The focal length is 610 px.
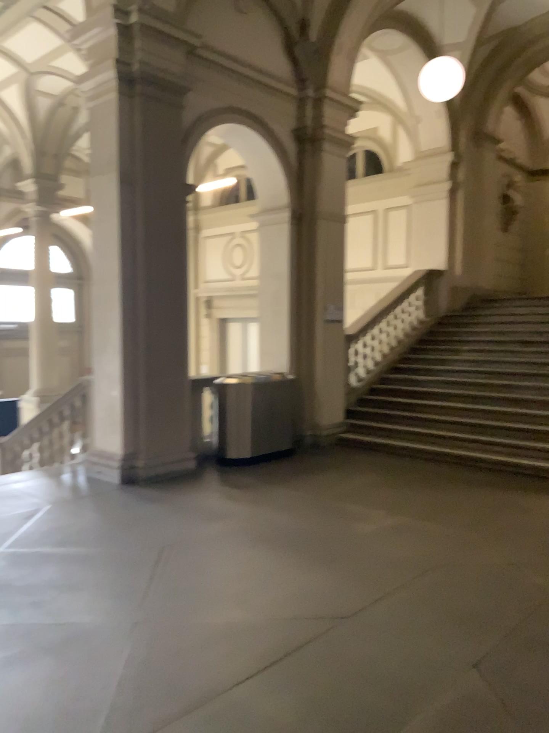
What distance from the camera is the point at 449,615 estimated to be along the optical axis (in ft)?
11.0

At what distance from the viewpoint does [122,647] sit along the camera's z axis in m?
3.02

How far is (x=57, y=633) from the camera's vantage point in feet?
10.4

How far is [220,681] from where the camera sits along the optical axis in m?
2.74

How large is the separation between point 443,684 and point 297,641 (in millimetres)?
730

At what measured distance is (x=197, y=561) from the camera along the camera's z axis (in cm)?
411

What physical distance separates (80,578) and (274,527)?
1558 millimetres

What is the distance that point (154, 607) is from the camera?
11.3ft

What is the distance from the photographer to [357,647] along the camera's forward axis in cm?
304

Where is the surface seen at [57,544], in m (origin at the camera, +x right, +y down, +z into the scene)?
(-1.55, 1.33, 4.41)

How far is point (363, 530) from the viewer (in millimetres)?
4738

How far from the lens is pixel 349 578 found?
3.85 metres

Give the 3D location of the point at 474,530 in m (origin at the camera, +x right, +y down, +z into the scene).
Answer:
(1.55, 1.32, 4.72)

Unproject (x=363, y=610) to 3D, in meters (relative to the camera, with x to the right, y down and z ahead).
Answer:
(0.50, 1.40, 3.43)
